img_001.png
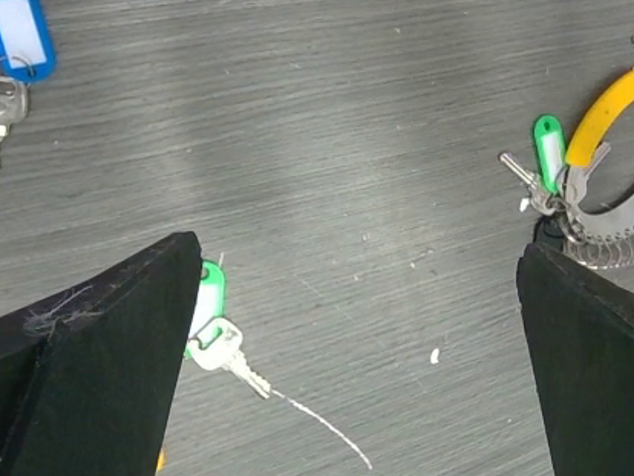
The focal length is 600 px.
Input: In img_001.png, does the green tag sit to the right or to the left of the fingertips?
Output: right
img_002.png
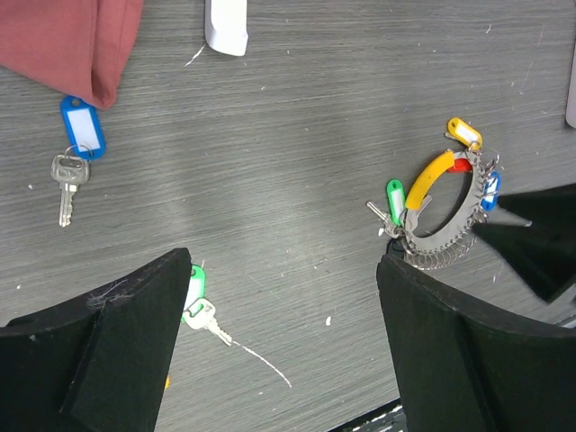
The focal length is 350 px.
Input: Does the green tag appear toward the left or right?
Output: right
